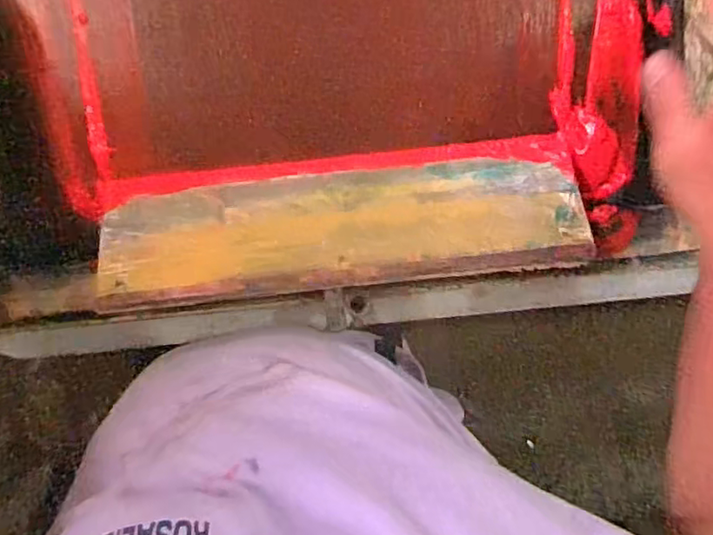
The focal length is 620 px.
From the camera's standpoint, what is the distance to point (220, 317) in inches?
22.26

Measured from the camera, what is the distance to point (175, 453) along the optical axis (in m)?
0.381

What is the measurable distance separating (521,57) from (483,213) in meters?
0.148

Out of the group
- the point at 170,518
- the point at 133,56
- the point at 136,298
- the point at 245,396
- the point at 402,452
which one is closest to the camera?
the point at 170,518

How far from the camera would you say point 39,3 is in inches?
19.61

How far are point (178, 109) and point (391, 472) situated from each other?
0.370 metres

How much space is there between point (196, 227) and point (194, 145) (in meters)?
0.099

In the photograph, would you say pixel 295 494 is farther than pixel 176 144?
No

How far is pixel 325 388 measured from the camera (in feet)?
1.402

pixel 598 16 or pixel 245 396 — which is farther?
pixel 598 16

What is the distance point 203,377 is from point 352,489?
0.514 ft

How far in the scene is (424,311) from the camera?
0.557 m

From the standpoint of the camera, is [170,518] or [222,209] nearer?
[170,518]

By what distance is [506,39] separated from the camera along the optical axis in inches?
21.06

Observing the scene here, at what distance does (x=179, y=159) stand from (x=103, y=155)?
0.064m

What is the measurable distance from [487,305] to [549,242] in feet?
0.347

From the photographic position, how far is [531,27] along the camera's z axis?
521mm

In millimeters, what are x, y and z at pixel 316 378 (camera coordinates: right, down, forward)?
(-28, 79, 438)

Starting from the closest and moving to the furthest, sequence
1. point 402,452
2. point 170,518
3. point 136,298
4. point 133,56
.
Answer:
point 170,518
point 402,452
point 136,298
point 133,56

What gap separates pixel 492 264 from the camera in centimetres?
48.4

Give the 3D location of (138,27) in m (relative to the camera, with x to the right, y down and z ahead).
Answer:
(-0.184, -0.203, 0.521)

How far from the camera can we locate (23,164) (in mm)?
517

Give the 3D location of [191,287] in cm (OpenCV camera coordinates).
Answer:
(-12.4, 1.5, 46.4)
